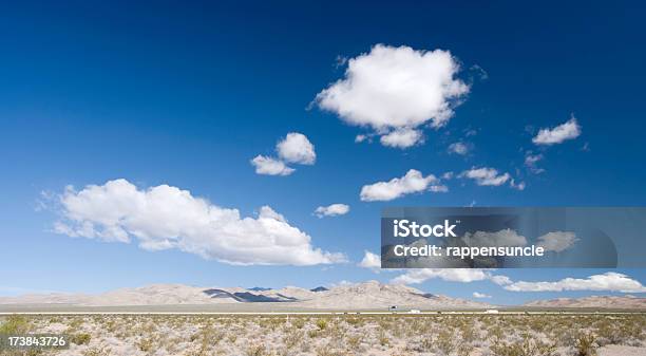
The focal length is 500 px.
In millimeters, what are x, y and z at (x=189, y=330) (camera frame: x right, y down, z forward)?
(-10655, 12130, 40000)

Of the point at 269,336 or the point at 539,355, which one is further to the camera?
the point at 269,336

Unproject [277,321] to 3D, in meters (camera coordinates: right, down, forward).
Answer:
(-4.69, 14.67, 51.22)

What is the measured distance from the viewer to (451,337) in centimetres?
3122

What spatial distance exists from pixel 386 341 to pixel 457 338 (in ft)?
17.8

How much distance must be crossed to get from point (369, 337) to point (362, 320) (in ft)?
70.3

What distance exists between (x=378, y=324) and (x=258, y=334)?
1425 centimetres

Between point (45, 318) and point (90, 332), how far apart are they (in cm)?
3326

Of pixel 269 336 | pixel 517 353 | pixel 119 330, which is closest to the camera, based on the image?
pixel 517 353

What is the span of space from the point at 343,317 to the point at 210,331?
3070 centimetres

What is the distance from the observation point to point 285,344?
28.3m

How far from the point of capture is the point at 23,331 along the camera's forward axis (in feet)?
97.6

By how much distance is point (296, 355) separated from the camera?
24.0m

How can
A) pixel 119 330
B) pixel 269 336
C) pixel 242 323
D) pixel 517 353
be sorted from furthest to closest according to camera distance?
1. pixel 242 323
2. pixel 119 330
3. pixel 269 336
4. pixel 517 353

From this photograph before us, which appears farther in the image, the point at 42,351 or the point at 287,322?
the point at 287,322

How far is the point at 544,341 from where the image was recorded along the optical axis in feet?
99.9

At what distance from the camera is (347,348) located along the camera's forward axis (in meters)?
26.2

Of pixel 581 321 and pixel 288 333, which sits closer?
pixel 288 333

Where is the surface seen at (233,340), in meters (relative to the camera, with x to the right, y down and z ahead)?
(-5.34, 9.73, 30.00)

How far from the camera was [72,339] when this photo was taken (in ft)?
95.3

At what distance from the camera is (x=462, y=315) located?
7725 centimetres

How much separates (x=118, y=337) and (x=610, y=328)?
38015mm

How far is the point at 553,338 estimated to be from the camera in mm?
31297
